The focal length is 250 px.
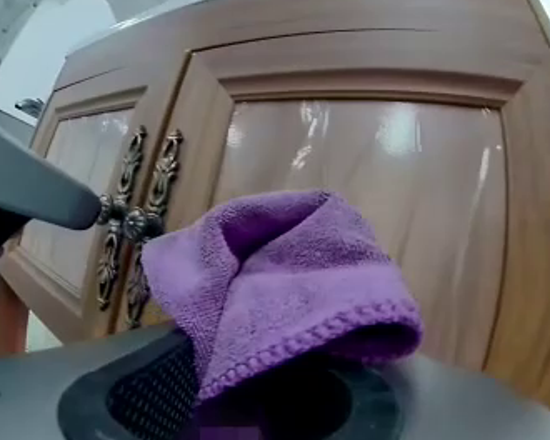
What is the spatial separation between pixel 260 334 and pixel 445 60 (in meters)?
0.174

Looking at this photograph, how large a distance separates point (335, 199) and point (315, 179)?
1.43 inches

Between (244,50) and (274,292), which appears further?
(244,50)

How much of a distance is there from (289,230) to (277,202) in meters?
0.013

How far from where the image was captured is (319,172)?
14.2 centimetres

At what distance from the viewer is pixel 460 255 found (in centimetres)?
11.5

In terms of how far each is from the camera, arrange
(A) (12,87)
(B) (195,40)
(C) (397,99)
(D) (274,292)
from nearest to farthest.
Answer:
1. (D) (274,292)
2. (C) (397,99)
3. (B) (195,40)
4. (A) (12,87)

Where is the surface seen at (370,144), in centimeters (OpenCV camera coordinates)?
(5.5, -4.2, 13.6)

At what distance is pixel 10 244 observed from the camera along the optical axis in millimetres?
226

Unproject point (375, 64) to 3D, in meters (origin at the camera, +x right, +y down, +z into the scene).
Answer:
(0.065, -0.093, 0.136)

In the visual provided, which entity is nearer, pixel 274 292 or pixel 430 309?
pixel 274 292

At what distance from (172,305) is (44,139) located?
34.0 cm

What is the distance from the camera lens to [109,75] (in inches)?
8.39

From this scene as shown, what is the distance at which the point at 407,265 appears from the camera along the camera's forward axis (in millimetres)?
122

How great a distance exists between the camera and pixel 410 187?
0.127 meters

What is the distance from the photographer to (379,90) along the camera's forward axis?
13.7 centimetres

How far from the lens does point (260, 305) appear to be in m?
0.083

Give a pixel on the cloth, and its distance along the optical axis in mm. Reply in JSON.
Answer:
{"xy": [270, 284], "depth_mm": 90}
